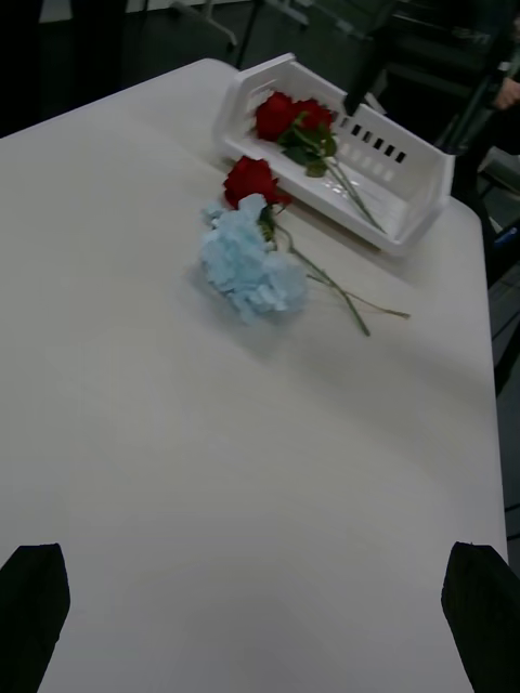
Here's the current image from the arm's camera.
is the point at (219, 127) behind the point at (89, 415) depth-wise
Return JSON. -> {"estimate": true}
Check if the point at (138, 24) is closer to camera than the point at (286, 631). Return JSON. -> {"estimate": false}
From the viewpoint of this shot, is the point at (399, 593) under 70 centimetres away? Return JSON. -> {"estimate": true}
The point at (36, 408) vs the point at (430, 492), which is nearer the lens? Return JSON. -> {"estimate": "point at (36, 408)"}
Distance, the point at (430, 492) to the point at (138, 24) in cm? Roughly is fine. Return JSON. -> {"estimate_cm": 347}
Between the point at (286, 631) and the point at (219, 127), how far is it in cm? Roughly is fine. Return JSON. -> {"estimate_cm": 63}
